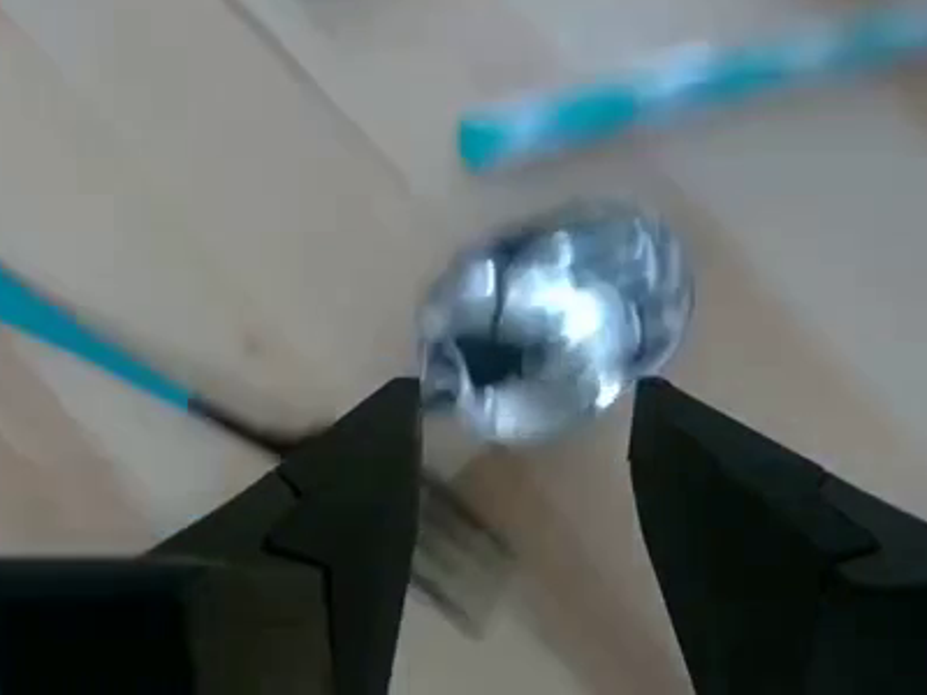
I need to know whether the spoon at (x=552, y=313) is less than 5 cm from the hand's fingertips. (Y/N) Y
